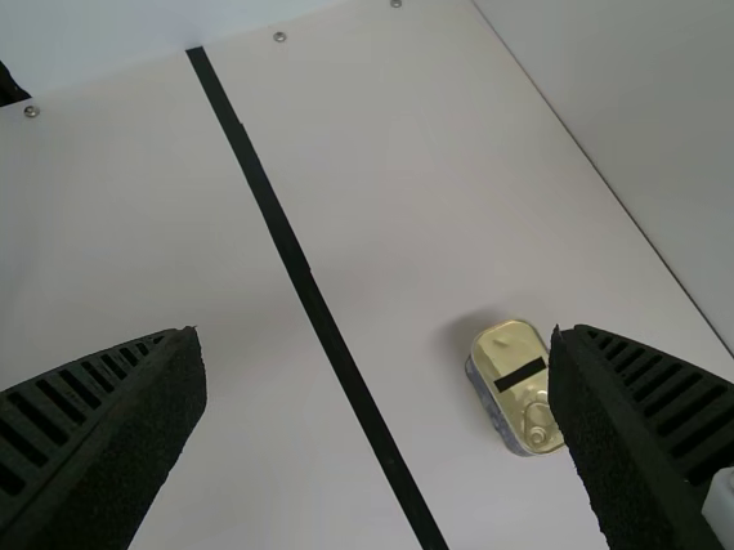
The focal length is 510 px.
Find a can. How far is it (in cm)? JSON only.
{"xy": [508, 370], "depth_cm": 38.2}
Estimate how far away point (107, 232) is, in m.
0.449
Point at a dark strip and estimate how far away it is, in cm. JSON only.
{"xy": [341, 361], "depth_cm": 42.2}
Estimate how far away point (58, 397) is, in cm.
8.4
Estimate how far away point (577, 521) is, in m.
0.391
